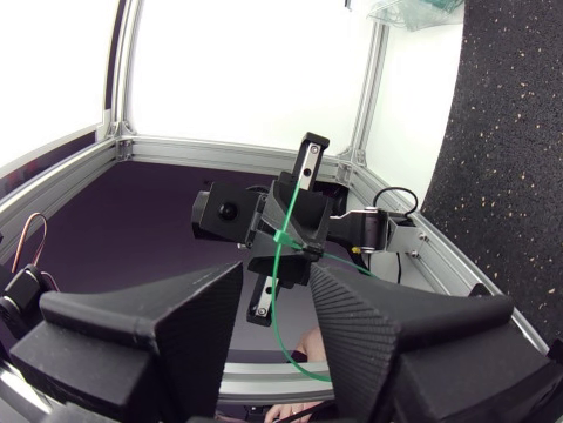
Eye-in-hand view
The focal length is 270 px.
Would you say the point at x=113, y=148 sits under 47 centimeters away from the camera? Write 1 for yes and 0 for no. 0
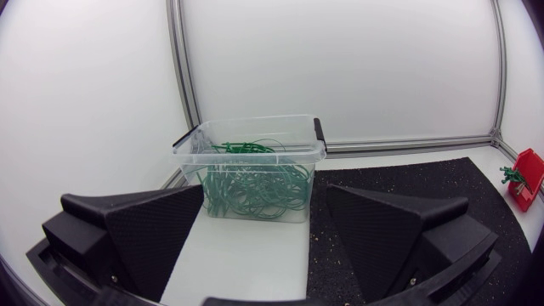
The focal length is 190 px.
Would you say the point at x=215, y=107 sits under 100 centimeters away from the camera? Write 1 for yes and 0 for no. 1
